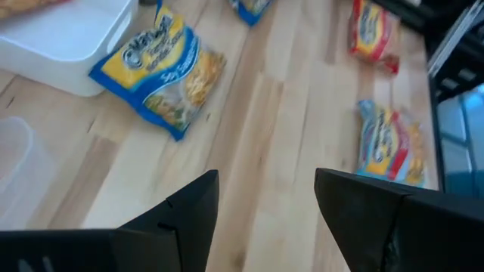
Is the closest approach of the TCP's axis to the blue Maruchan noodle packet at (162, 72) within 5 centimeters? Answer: No.
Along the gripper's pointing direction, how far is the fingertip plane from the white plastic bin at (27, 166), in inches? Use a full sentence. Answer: The forward offset of the white plastic bin at (27, 166) from the gripper's fingertips along the gripper's pointing direction is 5 inches.
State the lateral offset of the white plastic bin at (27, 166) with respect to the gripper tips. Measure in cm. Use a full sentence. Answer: With respect to the gripper tips, the lateral displacement of the white plastic bin at (27, 166) is 22 centimeters to the left.
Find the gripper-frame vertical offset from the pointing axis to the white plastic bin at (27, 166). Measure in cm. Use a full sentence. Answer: The gripper's vertical error to the white plastic bin at (27, 166), expressed in its own frame, is 5 centimeters down.
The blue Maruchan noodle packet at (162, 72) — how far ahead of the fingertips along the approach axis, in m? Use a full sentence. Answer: The along-axis distance from the fingertips to the blue Maruchan noodle packet at (162, 72) works out to 0.18 meters.
